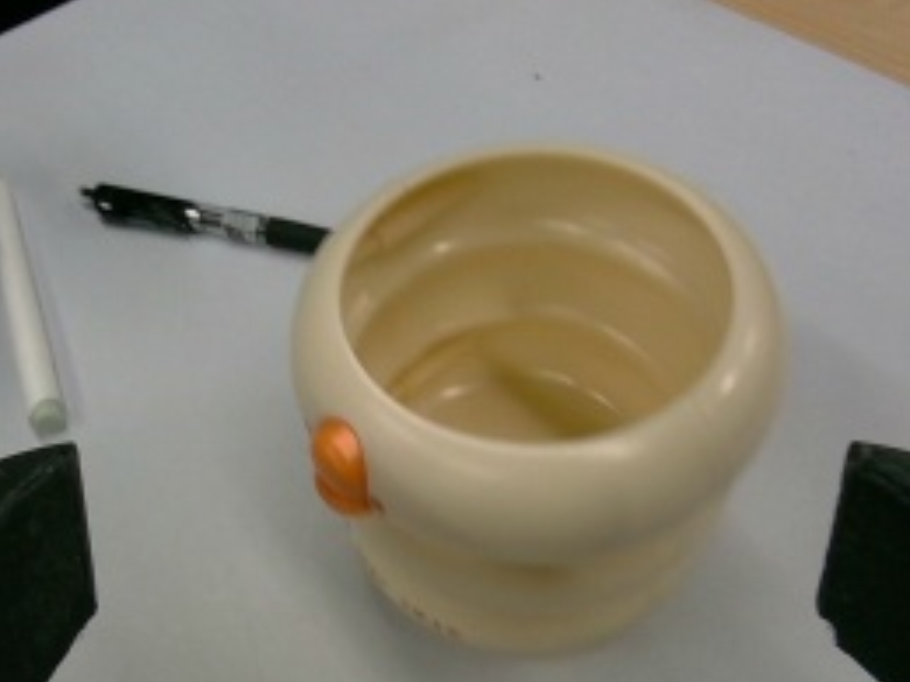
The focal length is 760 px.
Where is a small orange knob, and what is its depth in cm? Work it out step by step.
Pixel: (337, 470)
Endpoints: (324, 417), (353, 514)
Span in the image = sqrt((353 - 324)^2 + (514 - 417)^2) = 101 px
Actual span ≈ 2.0 cm
Depth = focal length * actual span / span in the image = 760 * 2.0 / 101 = 15.0 cm
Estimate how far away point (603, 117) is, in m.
0.324
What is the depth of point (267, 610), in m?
0.226
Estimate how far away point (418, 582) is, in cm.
18.4
